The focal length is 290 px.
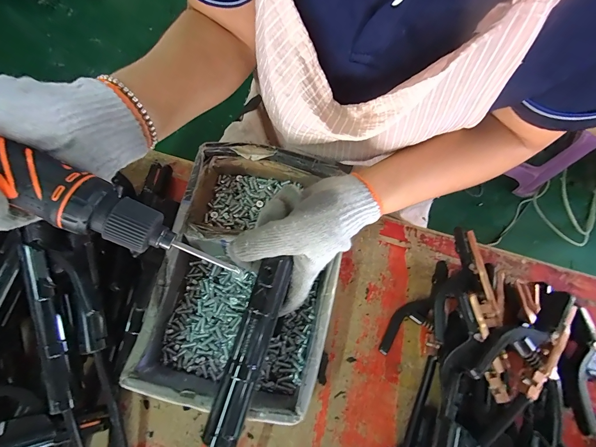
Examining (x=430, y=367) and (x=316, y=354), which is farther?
(x=430, y=367)

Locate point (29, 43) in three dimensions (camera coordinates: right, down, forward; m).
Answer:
(-1.268, -0.850, 1.344)

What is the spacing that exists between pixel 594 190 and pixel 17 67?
2.493 meters

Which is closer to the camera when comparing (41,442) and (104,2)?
(41,442)

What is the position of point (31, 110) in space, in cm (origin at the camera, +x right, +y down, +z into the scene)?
(-16.1, -6.8, 17.2)

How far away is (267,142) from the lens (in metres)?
0.444

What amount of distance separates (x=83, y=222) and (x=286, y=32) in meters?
0.189

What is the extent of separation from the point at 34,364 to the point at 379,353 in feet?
1.280

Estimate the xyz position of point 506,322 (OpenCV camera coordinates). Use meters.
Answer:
(0.211, 0.100, 0.289)

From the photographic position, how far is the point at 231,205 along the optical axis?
1.118 feet

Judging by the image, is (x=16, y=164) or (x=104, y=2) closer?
(x=16, y=164)

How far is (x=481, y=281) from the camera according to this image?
0.947ft

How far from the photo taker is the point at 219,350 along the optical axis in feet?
0.991

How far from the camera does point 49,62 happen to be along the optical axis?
1340 mm

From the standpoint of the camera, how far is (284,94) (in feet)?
0.748

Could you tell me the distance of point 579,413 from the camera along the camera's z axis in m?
0.272

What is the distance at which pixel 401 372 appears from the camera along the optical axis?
0.307m

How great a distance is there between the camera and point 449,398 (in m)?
0.256

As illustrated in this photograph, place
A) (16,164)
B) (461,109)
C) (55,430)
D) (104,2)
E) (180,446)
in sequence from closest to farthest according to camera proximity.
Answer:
1. (16,164)
2. (461,109)
3. (55,430)
4. (180,446)
5. (104,2)

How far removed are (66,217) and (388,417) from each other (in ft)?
1.100

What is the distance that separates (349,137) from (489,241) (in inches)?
44.40

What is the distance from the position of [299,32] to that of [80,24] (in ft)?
6.112

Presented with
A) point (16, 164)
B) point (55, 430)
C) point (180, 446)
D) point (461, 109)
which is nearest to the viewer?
point (16, 164)
